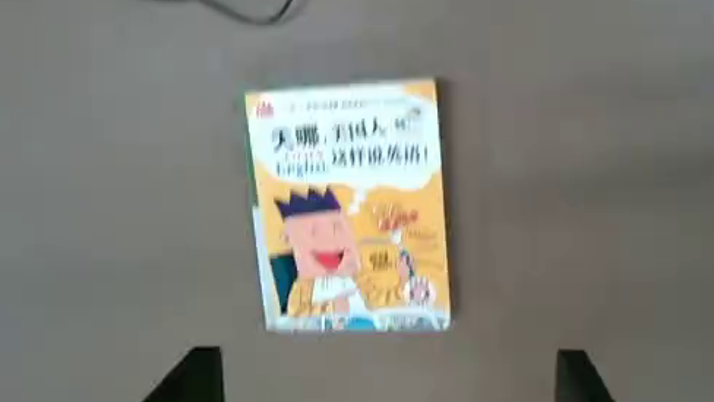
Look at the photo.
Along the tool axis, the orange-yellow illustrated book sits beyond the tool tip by 0.370 m.
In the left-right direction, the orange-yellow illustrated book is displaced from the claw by 0.066 m left.
